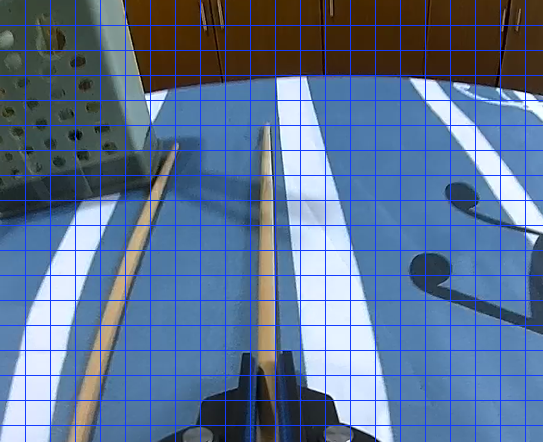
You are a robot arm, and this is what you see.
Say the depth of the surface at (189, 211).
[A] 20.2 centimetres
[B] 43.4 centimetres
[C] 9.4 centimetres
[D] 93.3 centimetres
[A]
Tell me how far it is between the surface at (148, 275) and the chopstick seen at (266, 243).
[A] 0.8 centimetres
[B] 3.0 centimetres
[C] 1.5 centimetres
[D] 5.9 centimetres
[D]
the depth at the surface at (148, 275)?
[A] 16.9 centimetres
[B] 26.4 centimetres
[A]
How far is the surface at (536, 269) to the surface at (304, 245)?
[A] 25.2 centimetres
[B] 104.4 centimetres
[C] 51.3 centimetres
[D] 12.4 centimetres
[D]
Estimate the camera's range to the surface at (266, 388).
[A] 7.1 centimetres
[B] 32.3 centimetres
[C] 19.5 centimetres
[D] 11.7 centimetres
[D]
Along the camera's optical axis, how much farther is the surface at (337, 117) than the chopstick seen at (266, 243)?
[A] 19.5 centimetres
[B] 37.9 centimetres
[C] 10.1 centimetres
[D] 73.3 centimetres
[C]
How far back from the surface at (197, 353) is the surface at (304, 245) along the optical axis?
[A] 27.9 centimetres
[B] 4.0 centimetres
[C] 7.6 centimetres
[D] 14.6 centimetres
[B]
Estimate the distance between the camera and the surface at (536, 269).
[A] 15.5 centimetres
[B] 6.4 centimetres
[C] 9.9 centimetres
[A]
